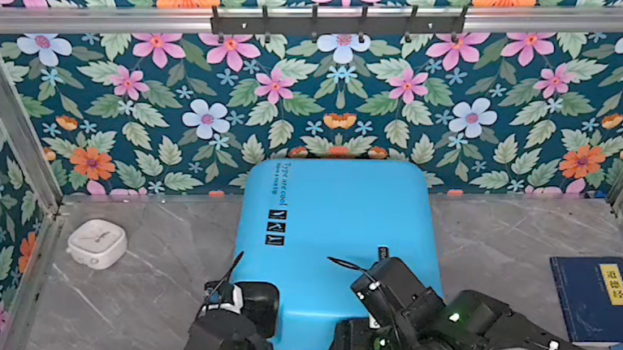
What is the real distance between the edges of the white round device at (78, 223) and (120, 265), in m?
0.127
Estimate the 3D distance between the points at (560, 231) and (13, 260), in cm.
106.6
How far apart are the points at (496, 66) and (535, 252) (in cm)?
35.9
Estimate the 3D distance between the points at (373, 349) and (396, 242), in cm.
21.6
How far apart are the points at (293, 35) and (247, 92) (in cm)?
15.5
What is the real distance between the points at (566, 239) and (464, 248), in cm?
20.1
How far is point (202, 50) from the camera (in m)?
1.005
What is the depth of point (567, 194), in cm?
125.7
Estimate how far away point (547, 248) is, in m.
1.142
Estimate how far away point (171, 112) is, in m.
1.102
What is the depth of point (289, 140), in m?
1.152
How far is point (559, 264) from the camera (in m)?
1.104
